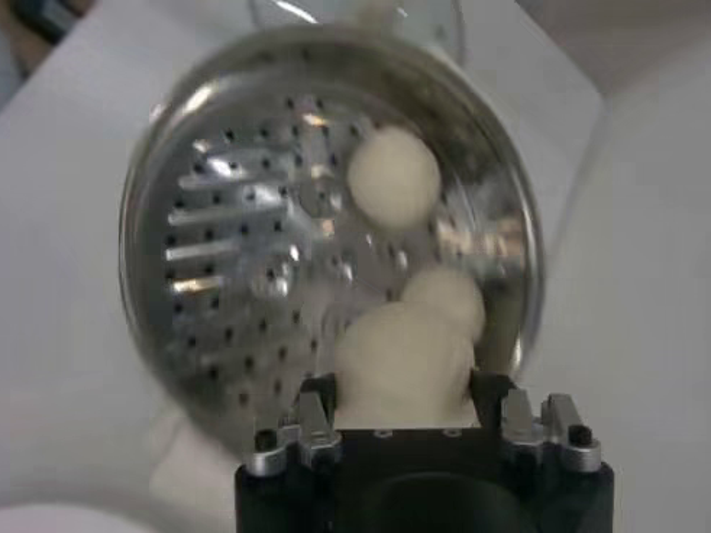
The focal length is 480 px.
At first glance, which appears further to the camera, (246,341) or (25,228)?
(25,228)

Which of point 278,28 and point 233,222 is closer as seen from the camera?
point 278,28

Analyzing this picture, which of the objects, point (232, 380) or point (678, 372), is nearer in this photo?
point (232, 380)

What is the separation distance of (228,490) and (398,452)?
0.544 ft

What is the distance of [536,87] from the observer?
69.5 cm

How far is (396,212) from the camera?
368 mm

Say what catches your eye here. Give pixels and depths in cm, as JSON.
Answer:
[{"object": "perforated tray", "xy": [229, 274], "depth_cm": 34.3}]

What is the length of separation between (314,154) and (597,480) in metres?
0.305

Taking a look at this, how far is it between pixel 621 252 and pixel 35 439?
637 mm

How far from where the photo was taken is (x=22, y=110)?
433 millimetres

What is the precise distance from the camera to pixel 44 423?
1.352 feet

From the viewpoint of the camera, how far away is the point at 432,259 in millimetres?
414

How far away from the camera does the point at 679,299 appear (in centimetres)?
47.0

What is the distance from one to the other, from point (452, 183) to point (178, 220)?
0.743ft

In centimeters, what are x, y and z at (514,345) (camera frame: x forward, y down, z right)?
(36.0, 6.1, 12.3)

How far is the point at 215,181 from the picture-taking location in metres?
0.344

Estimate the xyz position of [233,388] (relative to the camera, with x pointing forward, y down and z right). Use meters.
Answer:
(0.337, 0.086, -0.084)

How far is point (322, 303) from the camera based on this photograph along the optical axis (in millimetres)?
370
